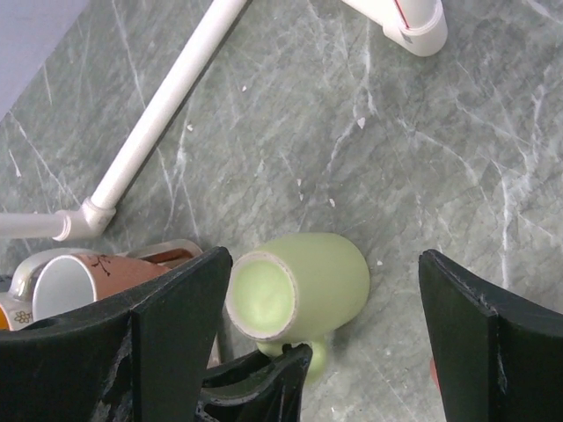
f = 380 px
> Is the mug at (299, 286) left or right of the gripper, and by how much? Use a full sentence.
I need to move sideways to line up with the mug at (299, 286), and the move is 1.9 cm left.
